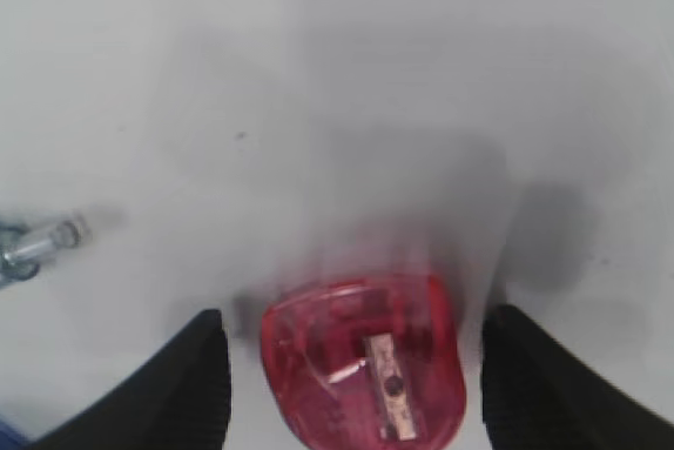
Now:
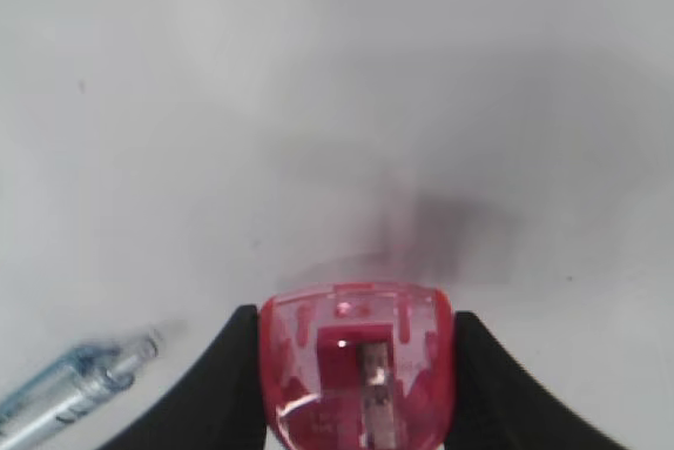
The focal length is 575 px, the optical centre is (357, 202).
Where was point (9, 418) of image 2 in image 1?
out of view
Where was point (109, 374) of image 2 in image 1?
[7, 255]
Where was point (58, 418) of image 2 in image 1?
out of view
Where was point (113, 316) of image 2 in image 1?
[27, 183]
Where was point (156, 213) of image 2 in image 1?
[119, 55]
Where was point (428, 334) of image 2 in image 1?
moved
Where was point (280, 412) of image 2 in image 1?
moved
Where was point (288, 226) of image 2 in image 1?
[292, 117]
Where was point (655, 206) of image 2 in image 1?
out of view
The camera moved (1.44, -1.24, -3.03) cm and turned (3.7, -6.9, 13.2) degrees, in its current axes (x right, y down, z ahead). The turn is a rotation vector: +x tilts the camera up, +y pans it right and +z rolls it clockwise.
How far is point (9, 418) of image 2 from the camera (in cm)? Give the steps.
Same point in image 1: out of view, so can't triangulate
Estimated depth ≈ 15.4 cm
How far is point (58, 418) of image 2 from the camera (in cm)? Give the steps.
Same point in image 1: out of view, so can't triangulate
Estimated depth ≈ 15.1 cm
